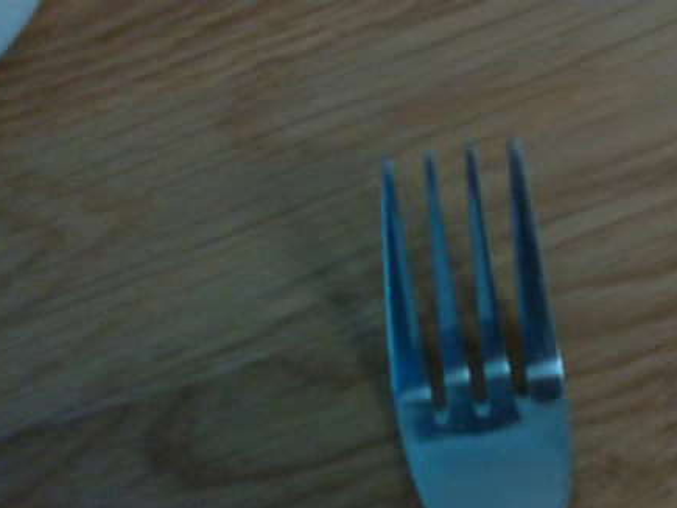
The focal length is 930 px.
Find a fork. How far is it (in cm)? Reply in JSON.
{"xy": [481, 437], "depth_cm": 15.4}
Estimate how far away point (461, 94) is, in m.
0.168
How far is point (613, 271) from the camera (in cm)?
16.1
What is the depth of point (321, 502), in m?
0.157
